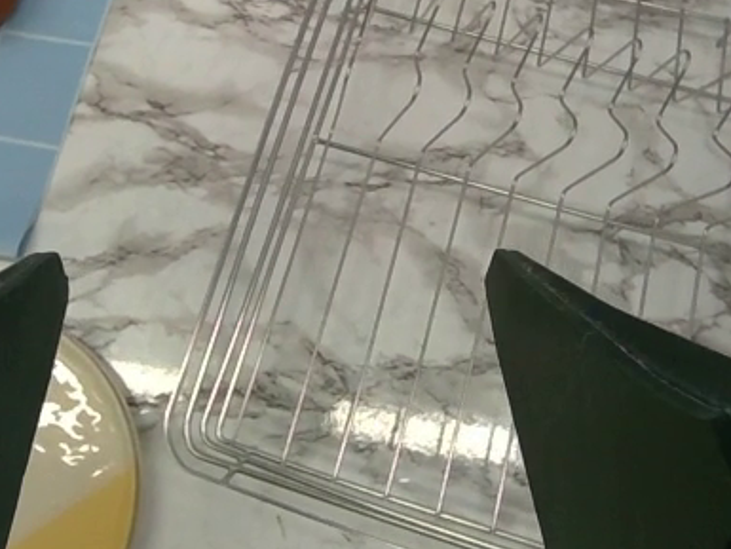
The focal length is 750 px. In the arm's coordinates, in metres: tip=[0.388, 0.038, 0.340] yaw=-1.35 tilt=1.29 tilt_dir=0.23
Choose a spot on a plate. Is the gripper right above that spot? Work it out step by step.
Plate: pixel (73, 530)
Where the gripper would land: (302, 424)
Gap right in the picture: about -0.129 m
Gap up in the picture: about -0.057 m
Picture right, in the arm's axes = (cos(yaw), sin(yaw)) = (cos(-1.35), sin(-1.35)) = (0.219, -0.976)
Picture up, in the arm's axes = (-sin(yaw), cos(yaw)) = (0.976, 0.219)
Move = gap right * picture right + gap up * picture up = -0.129 * (0.219, -0.976) + (-0.057) * (0.976, 0.219) = (-0.084, 0.113) m
Goal = tip + move = (0.388, 0.038) + (-0.084, 0.113) = (0.304, 0.151) m
Length of the move = sqrt((-0.084)^2 + 0.113^2) = 0.141 m
Lined up (within 0.02 m)? 0.141 >= 0.02, so no
